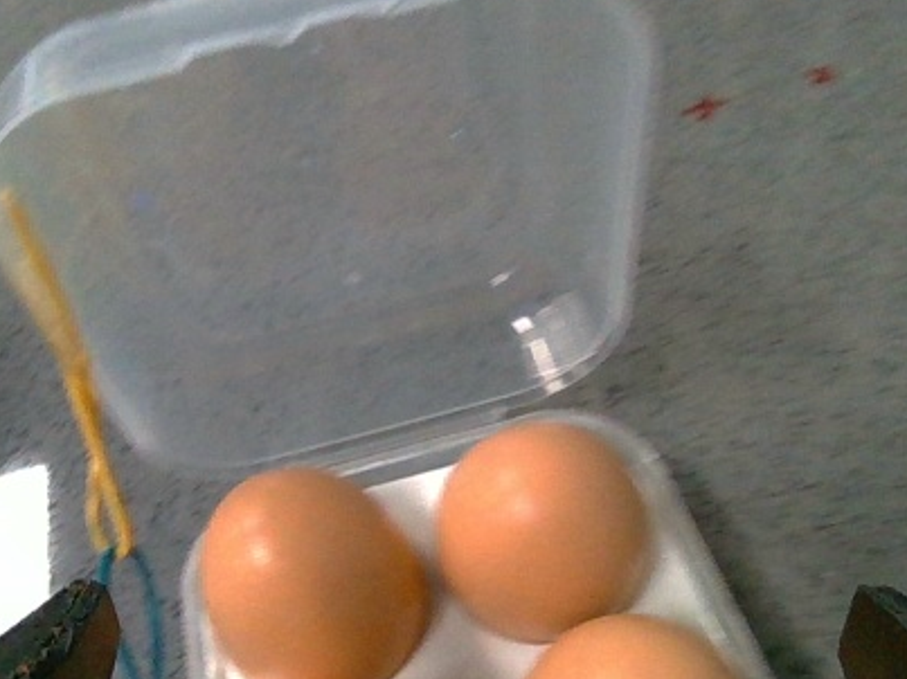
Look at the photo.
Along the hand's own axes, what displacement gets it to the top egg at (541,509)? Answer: 1.8 centimeters right / 2.5 centimeters down / 5.3 centimeters forward
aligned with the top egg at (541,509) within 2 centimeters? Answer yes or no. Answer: no
